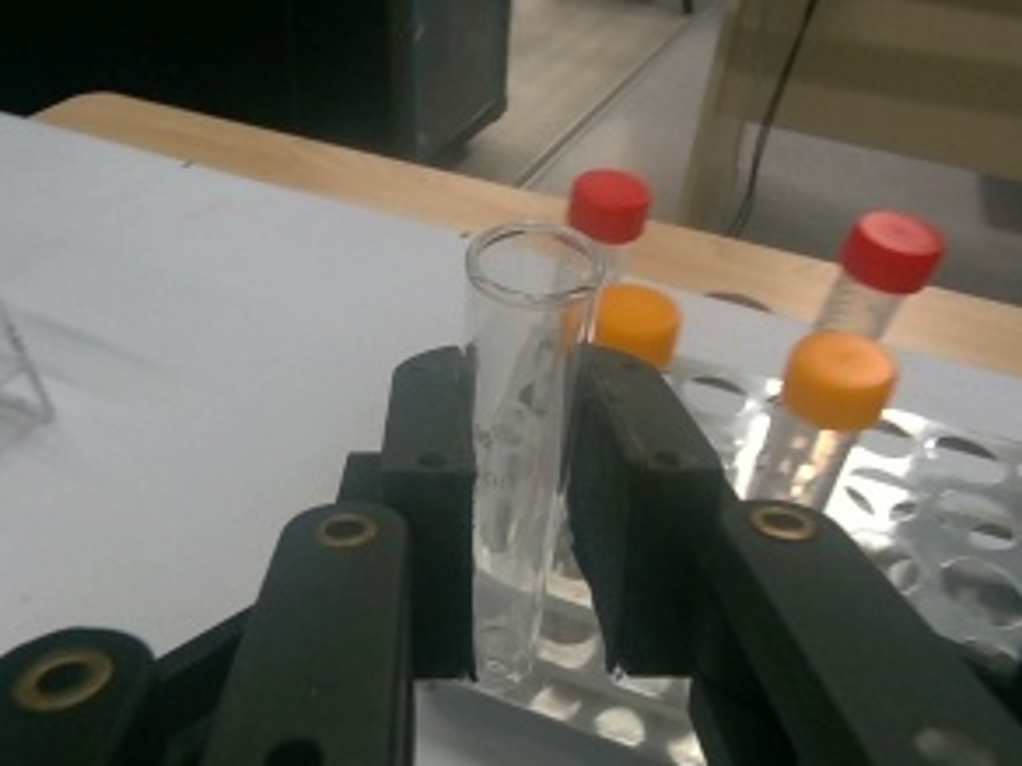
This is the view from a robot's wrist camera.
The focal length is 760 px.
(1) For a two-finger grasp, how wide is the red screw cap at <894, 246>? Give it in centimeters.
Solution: 2.0 cm
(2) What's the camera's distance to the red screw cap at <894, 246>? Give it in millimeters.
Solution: 175 mm
